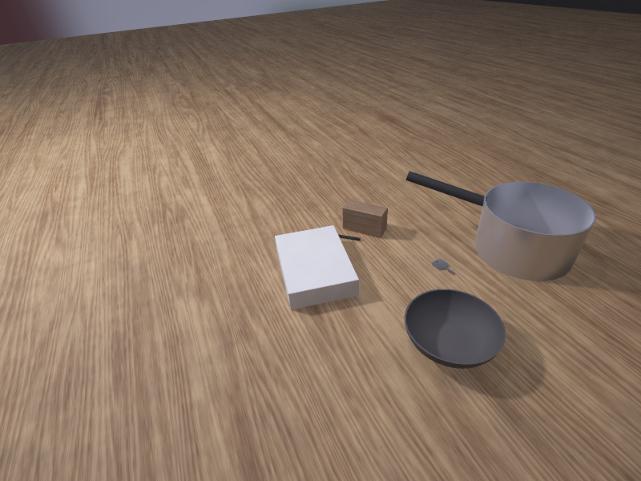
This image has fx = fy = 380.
Need depth of the pot seen at column 527, row 214 from the camera. I need it in metres.
about 0.88m
dist point column 467, row 225 to the pot seen at column 527, row 214 in metres?
about 0.13m
I'd like to know the distance between the bowl seen at column 454, row 328 and the box seen at column 316, row 267. I need it in metres.
about 0.28m
Need to know if the bowl seen at column 454, row 328 is further from the camera than the block seen at column 364, row 218. Yes or no?
no
